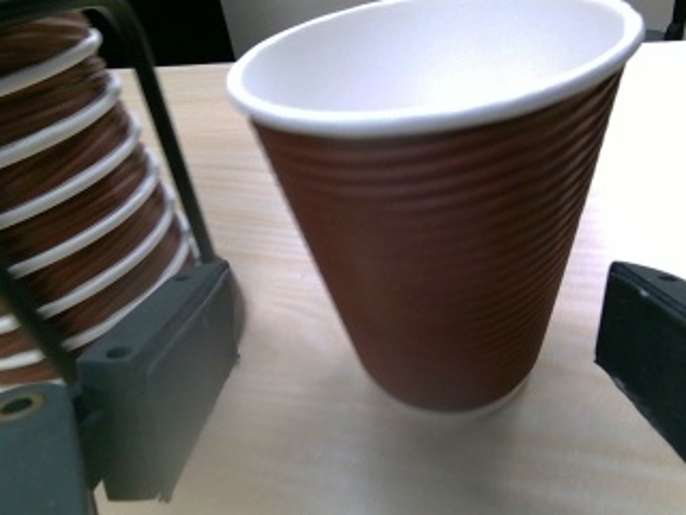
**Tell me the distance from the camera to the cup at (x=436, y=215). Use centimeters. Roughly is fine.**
That's 9 cm.

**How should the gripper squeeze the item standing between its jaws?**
Gently, to avoid crushing it

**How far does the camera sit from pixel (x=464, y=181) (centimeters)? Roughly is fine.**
Estimated at 9 cm.

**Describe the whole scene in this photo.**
A brown ribbed cup with a white rim and white inside stands on a pale wood-grain table, between the dark jaws of a gripper. On the left, a nested stack of similar brown cups with white rims is partly in view.

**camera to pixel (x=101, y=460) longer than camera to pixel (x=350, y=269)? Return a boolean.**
false

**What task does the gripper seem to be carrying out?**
Picking up or stacking cups

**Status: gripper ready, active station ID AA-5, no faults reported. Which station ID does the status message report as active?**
AA-5

